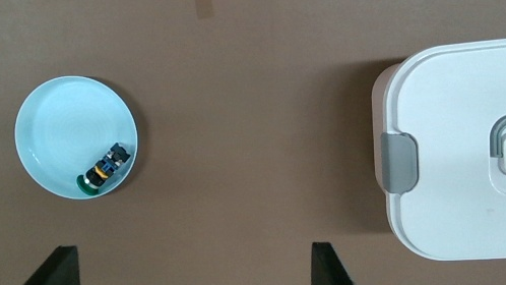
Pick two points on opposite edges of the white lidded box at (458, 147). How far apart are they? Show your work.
Actual span ≈ 23.5 cm
Opposite edges: (458, 44), (458, 260)
Apparent span = 260 − 44 = 216 px
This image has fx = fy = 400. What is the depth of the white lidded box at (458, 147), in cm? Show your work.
Depth = focal length × actual span / apparent span = 400 × 23.5 / 216 = 43.5 cm
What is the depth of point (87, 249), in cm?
61.7
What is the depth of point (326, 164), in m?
0.578
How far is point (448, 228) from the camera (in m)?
0.424
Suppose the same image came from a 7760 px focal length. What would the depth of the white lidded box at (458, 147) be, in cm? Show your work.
Depth = focal length × actual span / apparent span = 7760 × 23.5 / 216 = 844.3 cm
